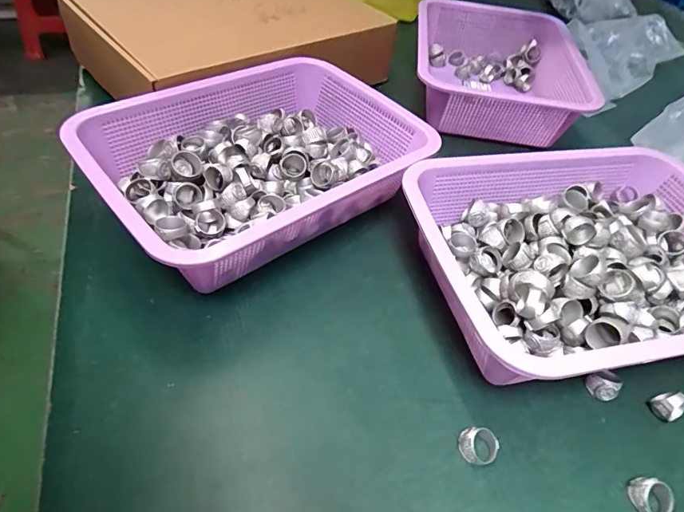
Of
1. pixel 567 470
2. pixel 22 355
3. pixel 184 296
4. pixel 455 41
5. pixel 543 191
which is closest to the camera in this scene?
pixel 567 470

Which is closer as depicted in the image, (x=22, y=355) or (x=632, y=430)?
(x=632, y=430)

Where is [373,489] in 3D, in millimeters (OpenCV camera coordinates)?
(21, 153, 290)

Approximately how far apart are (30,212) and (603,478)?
142.3 cm

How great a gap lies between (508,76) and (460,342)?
1.660 feet

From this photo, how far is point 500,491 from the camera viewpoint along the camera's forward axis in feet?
0.99

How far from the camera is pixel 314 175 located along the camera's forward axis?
43.8cm

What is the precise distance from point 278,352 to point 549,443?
0.703 feet

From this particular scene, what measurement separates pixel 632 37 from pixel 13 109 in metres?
1.79

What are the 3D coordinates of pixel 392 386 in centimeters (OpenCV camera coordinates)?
(3.9, 10.2, 34.7)

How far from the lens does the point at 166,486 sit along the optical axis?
276 millimetres

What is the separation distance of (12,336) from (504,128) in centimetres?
121.4

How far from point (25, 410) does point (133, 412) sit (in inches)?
38.70

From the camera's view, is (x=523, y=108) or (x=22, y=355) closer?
(x=523, y=108)

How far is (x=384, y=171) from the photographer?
39.5 cm

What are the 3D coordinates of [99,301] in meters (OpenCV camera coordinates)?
(-0.199, 0.038, 0.360)

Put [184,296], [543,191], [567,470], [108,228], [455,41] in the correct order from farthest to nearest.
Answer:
[455,41] → [543,191] → [108,228] → [184,296] → [567,470]

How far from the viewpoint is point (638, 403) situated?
36.2 centimetres

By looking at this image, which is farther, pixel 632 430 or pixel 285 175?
pixel 285 175

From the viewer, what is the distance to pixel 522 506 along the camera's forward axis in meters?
0.30

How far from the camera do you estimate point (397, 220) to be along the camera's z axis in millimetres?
480

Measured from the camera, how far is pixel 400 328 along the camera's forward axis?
1.266 feet

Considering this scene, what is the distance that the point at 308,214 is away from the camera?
0.35 m
